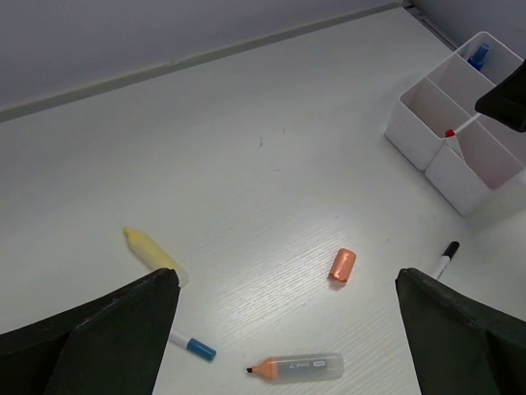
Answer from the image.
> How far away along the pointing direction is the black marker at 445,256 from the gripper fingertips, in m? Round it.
about 0.21 m
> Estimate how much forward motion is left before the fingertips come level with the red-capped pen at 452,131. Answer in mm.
about 332 mm
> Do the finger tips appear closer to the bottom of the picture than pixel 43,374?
no
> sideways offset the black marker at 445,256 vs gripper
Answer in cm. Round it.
20 cm to the right
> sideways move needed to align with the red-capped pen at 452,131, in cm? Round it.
21 cm to the right
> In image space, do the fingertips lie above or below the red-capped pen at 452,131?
below
